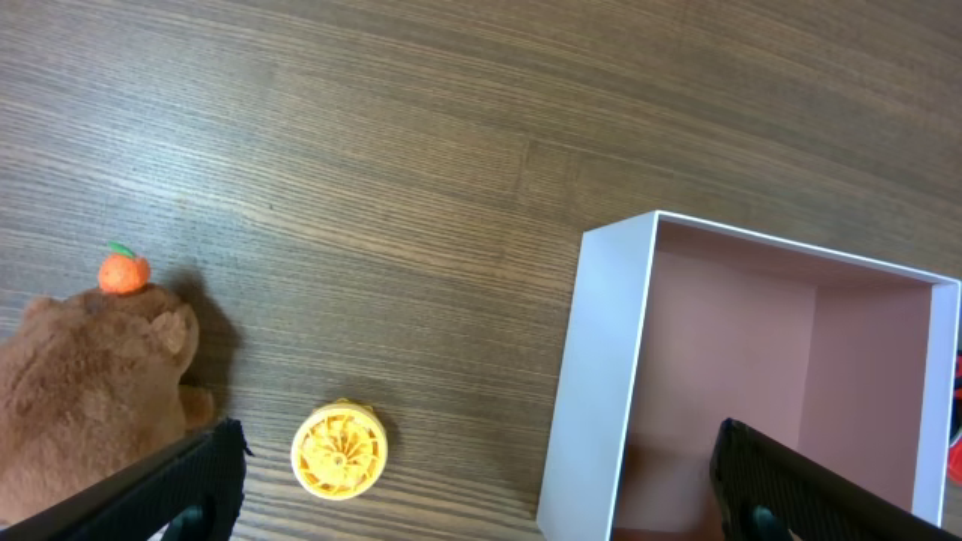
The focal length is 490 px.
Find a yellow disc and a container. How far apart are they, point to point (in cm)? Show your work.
Yellow disc: at (338, 448), depth ~ 26.6 cm
Container: at (786, 335), depth ~ 35.1 cm
Offset across the image ~ 30.3 cm
Depth offset = 35.1 - 26.6 = 8.5 cm
Straight-line distance = sqrt(offset across the image**2 + depth offset**2) = sqrt(30.3**2 + 8.5**2) = 31.5 cm
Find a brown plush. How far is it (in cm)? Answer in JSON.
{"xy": [98, 352], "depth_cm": 20.8}
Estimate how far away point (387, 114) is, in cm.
30.6
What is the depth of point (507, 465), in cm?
30.9
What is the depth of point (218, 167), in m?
0.286
